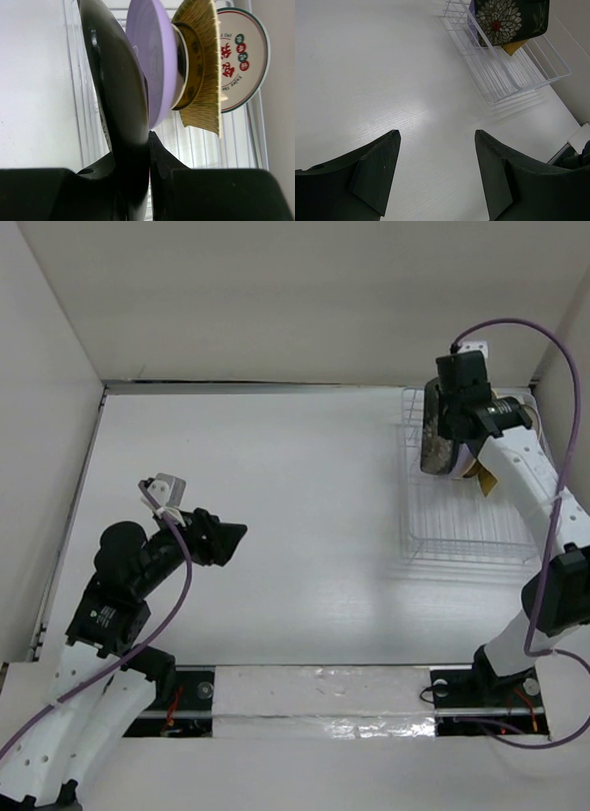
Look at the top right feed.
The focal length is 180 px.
Robot, how far forward along the gripper's axis is the floral plate at column 507, row 19 from your fingertips (centimeters)? Answer in JSON.
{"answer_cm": 38.6}

Estimate how far the floral plate at column 507, row 19 sits to the left or right of the gripper tips. (Unit: centimeters) Answer in JSON. Count right as positive.
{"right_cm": 16.7}

